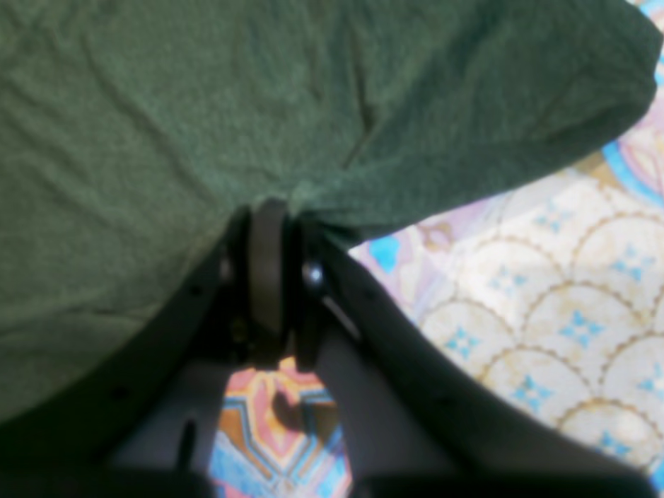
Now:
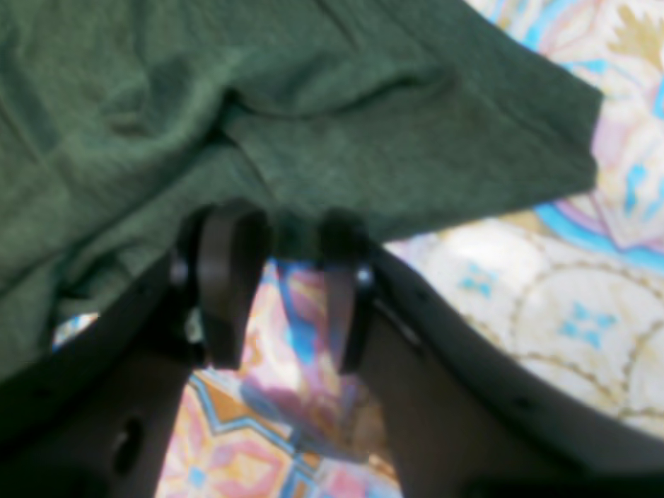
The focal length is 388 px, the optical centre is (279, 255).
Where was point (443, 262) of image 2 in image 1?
[524, 203]
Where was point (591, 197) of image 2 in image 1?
[655, 161]
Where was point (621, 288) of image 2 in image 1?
[662, 236]
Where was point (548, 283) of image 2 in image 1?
[605, 228]
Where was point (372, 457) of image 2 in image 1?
hidden
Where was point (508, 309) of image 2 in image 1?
[570, 246]
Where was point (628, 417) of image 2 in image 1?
[653, 335]
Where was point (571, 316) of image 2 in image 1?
[620, 255]
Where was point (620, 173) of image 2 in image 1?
out of view
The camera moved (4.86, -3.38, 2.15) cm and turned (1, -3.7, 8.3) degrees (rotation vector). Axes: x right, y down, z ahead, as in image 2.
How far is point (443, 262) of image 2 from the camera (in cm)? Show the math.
In image 1: (524, 203)
Lens distortion: small
With the camera's turn undone = (524, 203) rotated by (-1, 3.7, -8.3) degrees = (549, 170)
Shift in x = 549 - 443 = 106 px
Pixels from centre = 549 - 279 = 270 px
Depth = (focal length * move right - pixels from centre * move ahead) / shift = (388 * 4.86 - 270 * 2.15) / 106 = (1885.68 - 580.5) / 106 = 1305.18 / 106 = 12.3 cm
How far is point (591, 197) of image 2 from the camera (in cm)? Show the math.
In image 1: (655, 161)
Lens distortion: small
With the camera's turn undone = (655, 161) rotated by (-1, 3.7, -8.3) degrees = (686, 104)
Shift in x = 686 - 591 = 95 px
Pixels from centre = 686 - 279 = 407 px
Depth = (focal length * move right - pixels from centre * move ahead) / shift = (388 * 4.86 - 407 * 2.15) / 95 = (1885.68 - 875.05) / 95 = 1010.63 / 95 = 10.6 cm
